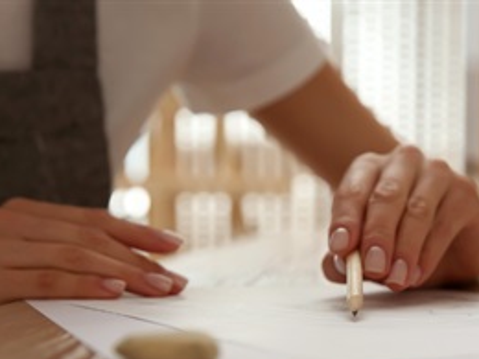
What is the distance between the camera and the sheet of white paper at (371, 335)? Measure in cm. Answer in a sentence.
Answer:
The sheet of white paper at (371, 335) lies at roughly 74.6 cm from the camera.
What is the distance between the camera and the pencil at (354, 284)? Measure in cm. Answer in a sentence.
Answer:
The pencil at (354, 284) lies at roughly 85.3 cm from the camera.
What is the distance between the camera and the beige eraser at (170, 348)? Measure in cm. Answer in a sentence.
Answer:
The beige eraser at (170, 348) lies at roughly 64.6 cm from the camera.
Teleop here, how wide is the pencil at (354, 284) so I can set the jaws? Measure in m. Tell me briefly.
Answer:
The true width of the pencil at (354, 284) is 0.009 m.
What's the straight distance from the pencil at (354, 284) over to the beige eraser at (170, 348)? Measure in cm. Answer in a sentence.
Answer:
A string stretched from the pencil at (354, 284) to the beige eraser at (170, 348) would measure 22.4 cm.
